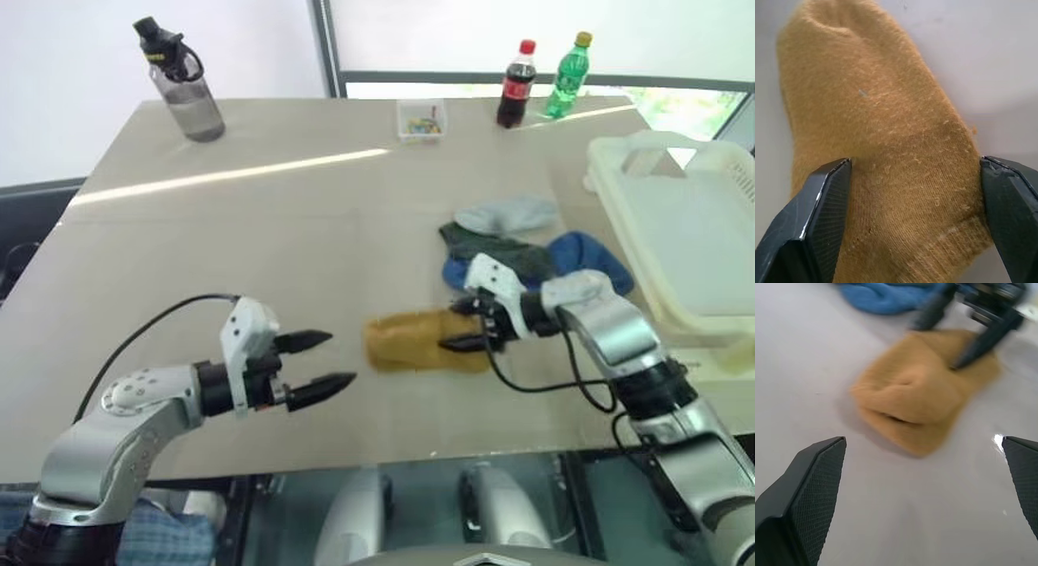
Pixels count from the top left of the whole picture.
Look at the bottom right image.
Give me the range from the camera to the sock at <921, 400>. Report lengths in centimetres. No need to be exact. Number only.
15

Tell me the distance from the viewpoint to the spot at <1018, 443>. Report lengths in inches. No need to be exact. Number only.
4

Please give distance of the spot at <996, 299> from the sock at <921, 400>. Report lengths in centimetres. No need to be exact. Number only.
14

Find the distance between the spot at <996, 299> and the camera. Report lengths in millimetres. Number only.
206

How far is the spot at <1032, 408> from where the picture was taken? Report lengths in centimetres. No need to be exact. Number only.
23

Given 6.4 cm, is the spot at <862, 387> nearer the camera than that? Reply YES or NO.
NO

